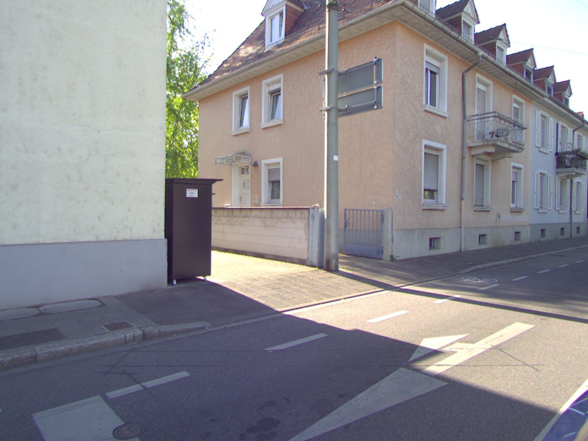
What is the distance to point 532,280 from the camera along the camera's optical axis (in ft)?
31.4

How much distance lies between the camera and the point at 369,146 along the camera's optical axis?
42.7 ft

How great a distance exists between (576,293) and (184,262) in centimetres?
756

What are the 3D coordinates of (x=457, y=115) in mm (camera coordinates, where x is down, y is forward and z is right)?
(-3773, 15200, 6083)

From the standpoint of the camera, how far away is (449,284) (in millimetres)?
8881

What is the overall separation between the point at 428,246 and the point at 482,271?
2867 mm

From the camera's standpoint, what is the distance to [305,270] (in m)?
9.27

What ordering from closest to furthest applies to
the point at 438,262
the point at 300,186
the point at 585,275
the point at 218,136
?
the point at 585,275, the point at 438,262, the point at 300,186, the point at 218,136

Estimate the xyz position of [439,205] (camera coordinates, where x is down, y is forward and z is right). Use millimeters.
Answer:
(-516, 14157, 5015)

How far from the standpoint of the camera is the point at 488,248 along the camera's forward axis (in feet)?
53.7

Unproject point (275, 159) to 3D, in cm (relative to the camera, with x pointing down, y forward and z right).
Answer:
(-240, 1620, -76)

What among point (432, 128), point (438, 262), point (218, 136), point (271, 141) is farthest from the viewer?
point (218, 136)

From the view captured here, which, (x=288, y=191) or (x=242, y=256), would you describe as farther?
(x=288, y=191)

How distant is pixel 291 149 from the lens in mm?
15577

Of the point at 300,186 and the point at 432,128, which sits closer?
the point at 432,128

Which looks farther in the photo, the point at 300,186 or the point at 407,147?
the point at 300,186

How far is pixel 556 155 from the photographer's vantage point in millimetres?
24092

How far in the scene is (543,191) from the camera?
2333cm

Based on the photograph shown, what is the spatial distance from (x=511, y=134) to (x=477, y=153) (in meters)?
1.39

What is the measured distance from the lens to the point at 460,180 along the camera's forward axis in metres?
15.5

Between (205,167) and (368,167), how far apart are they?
10.1 meters

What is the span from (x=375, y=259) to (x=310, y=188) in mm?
4133

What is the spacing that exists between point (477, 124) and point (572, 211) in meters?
15.0
